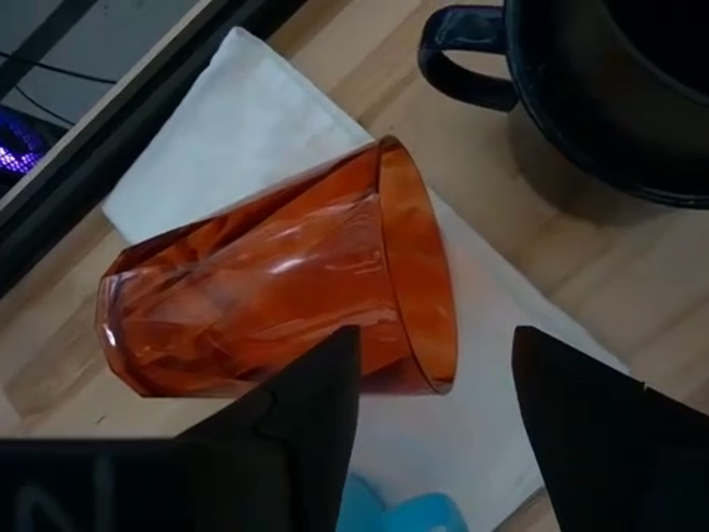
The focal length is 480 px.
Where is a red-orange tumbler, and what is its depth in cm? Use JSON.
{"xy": [226, 294], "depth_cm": 14.9}
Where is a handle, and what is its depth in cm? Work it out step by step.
Pixel: (426, 512)
Opposite edges: (387, 512), (458, 512)
Size in pixels = 458 - 387 = 71 px
Real size ≈ 2.8 cm
Distance from the camera = focal length · real size / size in pixels = 480 · 2.8 / 71 = 18.9 cm
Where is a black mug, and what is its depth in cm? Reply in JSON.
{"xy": [696, 152], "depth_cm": 10.1}
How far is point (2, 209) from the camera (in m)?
0.24
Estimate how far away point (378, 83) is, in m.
0.22
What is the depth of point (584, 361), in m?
0.09
